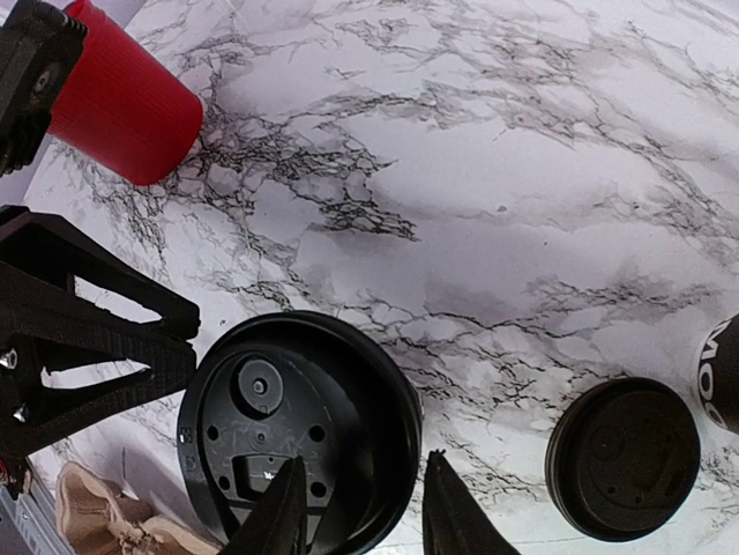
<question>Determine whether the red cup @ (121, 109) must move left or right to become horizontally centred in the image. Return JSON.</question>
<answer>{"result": "right"}</answer>
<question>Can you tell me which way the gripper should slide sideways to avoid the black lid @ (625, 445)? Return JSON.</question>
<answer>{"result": "left"}</answer>
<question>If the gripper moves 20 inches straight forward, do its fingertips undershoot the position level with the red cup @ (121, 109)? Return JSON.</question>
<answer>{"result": false}</answer>
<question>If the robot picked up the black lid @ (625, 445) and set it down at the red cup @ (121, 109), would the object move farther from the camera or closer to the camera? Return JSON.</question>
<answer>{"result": "farther"}</answer>
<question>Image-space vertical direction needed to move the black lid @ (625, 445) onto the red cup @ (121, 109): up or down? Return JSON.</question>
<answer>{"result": "up"}</answer>
